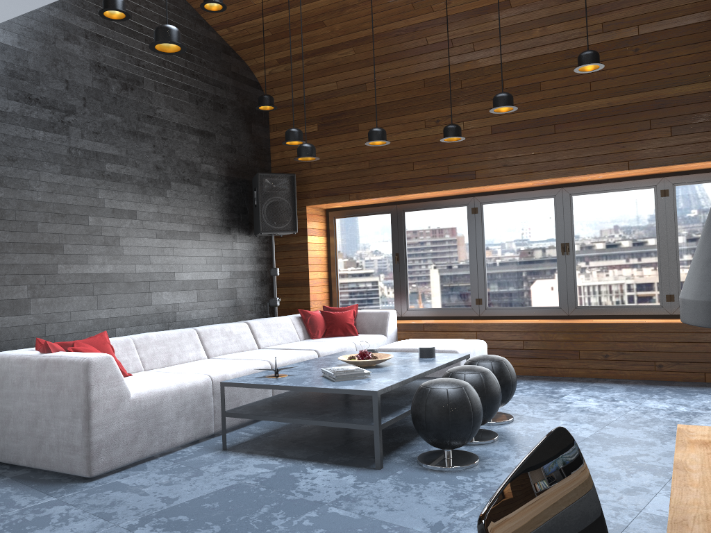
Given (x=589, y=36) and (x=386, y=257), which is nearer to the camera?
(x=589, y=36)

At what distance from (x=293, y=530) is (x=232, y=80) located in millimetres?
5724

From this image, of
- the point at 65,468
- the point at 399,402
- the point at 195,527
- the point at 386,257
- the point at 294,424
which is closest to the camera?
the point at 195,527

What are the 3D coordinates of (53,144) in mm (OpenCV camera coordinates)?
(-2497, -998, 5096)

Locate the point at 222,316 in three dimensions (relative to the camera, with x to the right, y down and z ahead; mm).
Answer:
(-1472, 564, 6816)

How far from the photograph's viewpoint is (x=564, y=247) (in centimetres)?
646

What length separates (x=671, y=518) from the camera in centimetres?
80

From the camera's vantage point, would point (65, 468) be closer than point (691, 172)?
Yes

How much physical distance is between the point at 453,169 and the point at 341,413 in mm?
3620

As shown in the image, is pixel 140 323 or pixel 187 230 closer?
pixel 140 323

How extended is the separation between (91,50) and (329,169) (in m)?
2.86

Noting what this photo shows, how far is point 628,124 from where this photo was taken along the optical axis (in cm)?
576

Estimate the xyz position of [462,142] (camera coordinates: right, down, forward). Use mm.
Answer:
(1132, -1302, 6538)

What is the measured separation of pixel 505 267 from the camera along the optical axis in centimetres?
679

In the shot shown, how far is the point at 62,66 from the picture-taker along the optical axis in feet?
17.1

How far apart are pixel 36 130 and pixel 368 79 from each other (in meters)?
3.57

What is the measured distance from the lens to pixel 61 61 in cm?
520

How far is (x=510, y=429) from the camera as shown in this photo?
4.10m

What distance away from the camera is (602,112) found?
5.87 m

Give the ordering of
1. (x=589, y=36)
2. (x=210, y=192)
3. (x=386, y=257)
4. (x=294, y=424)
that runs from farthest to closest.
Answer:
(x=386, y=257), (x=210, y=192), (x=589, y=36), (x=294, y=424)

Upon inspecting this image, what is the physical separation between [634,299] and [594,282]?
412 millimetres

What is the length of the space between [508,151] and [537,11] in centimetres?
135

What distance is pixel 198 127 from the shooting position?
21.7 ft
